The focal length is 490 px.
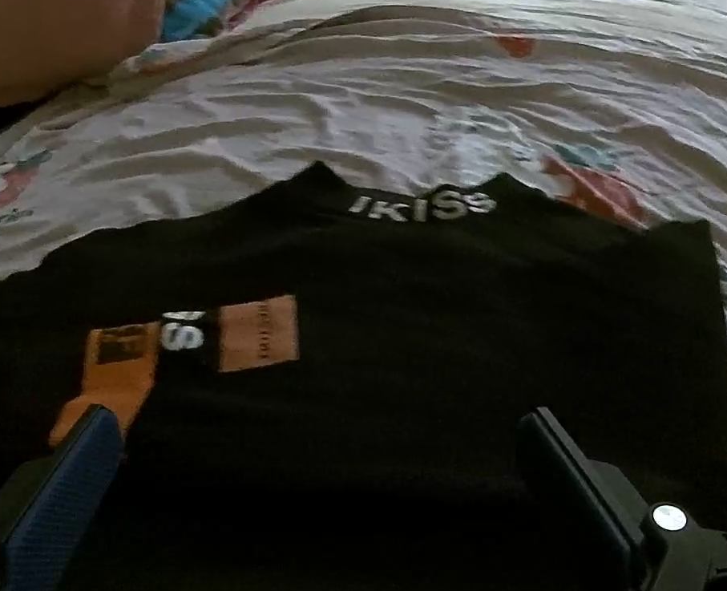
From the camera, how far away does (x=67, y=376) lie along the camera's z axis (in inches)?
9.38

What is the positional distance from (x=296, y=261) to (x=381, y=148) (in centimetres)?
14.4

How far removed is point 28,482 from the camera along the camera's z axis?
0.074 meters

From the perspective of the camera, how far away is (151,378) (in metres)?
0.238

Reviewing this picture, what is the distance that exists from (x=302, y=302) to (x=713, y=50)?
2.110 feet

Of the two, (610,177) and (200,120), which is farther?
(200,120)

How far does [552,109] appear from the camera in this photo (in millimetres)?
397

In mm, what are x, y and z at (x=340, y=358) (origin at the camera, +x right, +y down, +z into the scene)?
(-11, 30, 234)

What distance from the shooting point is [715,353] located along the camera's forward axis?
0.195 meters

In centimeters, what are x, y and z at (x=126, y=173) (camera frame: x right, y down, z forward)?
(-22.0, -11.3, 41.1)

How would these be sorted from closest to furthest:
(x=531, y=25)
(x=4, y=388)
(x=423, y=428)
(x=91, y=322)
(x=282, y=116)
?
(x=423, y=428), (x=4, y=388), (x=91, y=322), (x=282, y=116), (x=531, y=25)

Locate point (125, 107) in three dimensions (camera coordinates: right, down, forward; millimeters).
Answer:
(-287, -229, 519)

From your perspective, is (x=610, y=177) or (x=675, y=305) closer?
(x=675, y=305)

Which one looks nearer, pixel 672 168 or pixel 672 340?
pixel 672 340

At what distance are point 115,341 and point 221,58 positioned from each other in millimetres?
440

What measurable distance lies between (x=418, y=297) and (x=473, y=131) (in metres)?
0.201

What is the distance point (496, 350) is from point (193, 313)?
16.5 centimetres

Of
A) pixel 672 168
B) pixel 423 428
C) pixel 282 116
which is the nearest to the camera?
pixel 423 428

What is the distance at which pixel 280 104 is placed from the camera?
17.93 inches

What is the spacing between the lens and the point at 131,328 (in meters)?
0.260

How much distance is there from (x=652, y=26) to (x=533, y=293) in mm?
604

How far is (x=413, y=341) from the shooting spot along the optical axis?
0.237m

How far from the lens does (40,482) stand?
74mm
